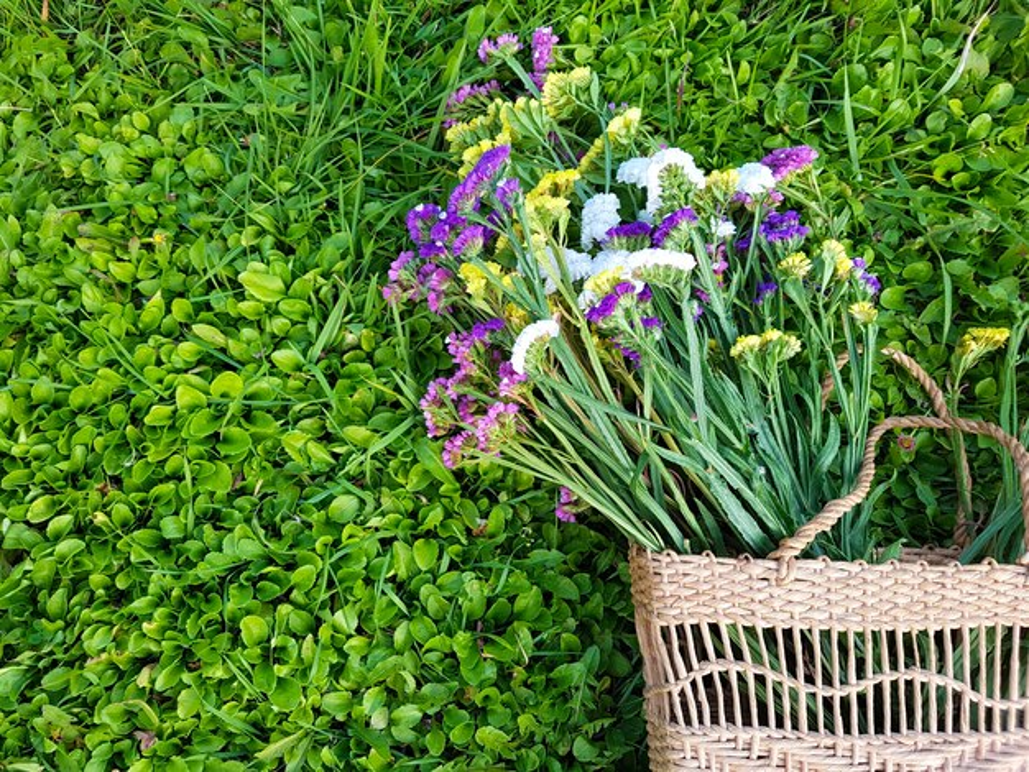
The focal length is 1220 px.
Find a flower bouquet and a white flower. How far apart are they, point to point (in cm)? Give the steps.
Flower bouquet: at (641, 319), depth ≈ 84.4 cm
White flower: at (659, 260), depth ≈ 79.4 cm
Gap across the image ≈ 3.6 cm
Depth gap = 84.4 − 79.4 = 5.0 cm
Total distance = √(gap across the image² + depth gap²) = √(3.6² + 5.0²) = 6.2 cm
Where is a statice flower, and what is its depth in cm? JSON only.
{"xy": [477, 181], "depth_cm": 87.0}
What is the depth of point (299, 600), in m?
0.975
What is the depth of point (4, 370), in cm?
107.2
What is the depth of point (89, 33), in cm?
119.8
